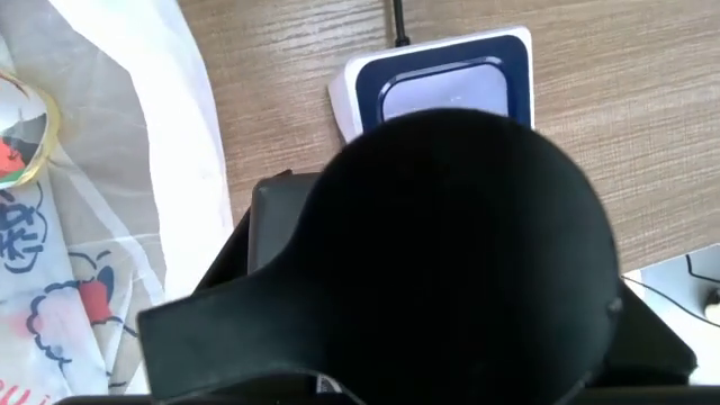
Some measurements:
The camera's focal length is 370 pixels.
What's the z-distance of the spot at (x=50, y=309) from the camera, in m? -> Estimated at 0.215 m.
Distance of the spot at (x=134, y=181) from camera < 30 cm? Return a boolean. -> True
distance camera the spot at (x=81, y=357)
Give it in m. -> That's 0.224 m.
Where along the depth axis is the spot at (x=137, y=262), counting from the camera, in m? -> That's 0.226 m.
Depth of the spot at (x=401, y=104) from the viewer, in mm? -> 177 mm.
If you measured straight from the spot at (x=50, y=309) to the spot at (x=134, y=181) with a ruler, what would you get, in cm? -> Looks like 9.2 cm.
